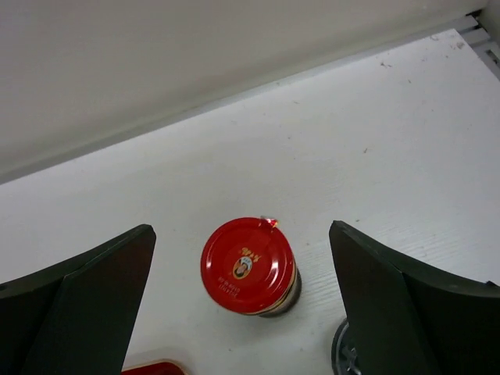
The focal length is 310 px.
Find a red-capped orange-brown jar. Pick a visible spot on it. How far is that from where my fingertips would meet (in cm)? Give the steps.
Where the fingertips would meet: pixel (241, 230), depth ≈ 14.9 cm
Red-capped orange-brown jar: pixel (251, 275), depth ≈ 20.7 cm
Ahead = object depth - fingertip depth = 20.7 - 14.9 = 5.8 cm
Right of the fingertips ≈ 0.5 cm
Down from the fingertips ≈ 3.8 cm
Straight-line distance = sqrt(ahead^2 + right^2 + down^2) = sqrt(5.8^2 + 0.5^2 + 3.8^2) = 7.0 cm
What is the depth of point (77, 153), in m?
0.47
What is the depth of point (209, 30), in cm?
36.6
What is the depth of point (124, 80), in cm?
40.1
